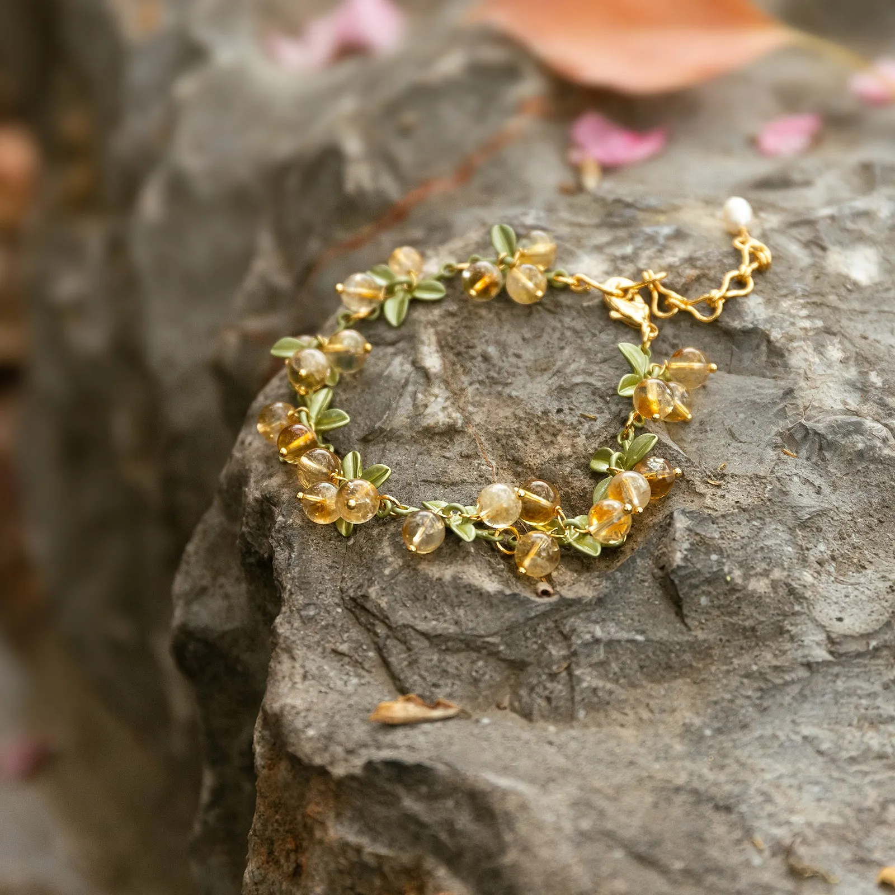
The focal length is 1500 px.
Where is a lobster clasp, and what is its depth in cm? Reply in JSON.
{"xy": [630, 308], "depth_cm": 21.4}
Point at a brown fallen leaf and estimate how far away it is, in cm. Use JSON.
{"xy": [414, 711], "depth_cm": 18.7}
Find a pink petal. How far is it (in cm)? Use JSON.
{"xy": [612, 141], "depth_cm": 25.1}
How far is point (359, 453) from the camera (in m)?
0.212
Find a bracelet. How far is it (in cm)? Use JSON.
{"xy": [498, 501], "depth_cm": 20.2}
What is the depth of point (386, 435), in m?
0.212
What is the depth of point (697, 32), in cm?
26.5
